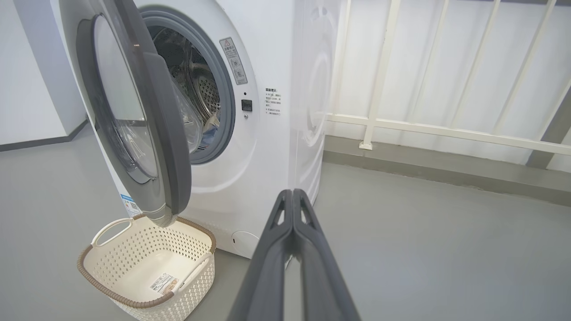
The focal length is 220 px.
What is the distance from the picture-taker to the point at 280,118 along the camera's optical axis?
0.384 meters

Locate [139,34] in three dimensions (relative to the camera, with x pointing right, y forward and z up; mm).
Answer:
(-152, 227, 131)

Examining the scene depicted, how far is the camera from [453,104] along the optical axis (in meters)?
1.013

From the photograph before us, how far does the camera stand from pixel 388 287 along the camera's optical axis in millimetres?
550

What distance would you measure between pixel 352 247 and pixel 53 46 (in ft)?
7.251

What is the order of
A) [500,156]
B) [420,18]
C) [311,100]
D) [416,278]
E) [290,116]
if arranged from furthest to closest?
[500,156]
[420,18]
[416,278]
[311,100]
[290,116]

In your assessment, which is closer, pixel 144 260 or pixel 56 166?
pixel 144 260

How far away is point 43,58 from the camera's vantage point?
1.292m

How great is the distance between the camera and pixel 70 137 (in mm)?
1462

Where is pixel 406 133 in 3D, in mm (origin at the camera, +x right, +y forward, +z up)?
(679, 1206, 139)

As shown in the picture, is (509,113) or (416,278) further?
(509,113)

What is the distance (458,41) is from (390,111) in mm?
396

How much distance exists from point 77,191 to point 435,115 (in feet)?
5.501

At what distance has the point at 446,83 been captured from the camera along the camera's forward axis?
989 mm

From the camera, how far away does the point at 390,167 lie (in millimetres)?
1092

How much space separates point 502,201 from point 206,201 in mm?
1171

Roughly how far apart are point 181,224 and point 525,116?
4.811ft

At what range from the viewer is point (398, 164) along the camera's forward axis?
42.52 inches

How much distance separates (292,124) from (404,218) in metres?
0.646

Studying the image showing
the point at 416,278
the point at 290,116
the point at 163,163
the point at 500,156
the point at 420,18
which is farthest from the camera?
the point at 500,156

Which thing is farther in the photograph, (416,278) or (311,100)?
(416,278)

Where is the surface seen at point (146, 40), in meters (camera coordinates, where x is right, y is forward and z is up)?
(-0.149, 0.233, 0.127)

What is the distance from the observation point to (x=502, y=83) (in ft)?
2.979
